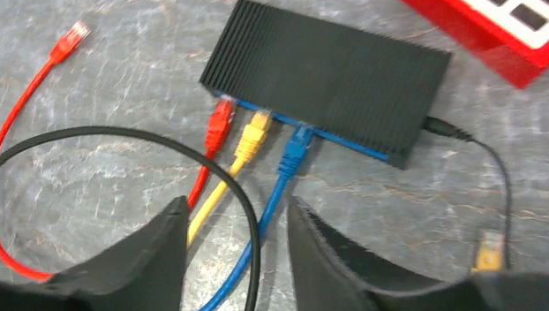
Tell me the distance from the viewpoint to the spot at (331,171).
about 24.6 centimeters
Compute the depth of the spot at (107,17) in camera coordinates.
about 32.1 centimeters
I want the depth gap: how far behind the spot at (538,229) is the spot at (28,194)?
about 8.9 centimeters
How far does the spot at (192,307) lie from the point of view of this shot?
about 24.9 centimeters
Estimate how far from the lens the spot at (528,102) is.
about 22.8 centimeters
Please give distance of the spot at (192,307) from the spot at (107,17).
about 25.0 centimeters
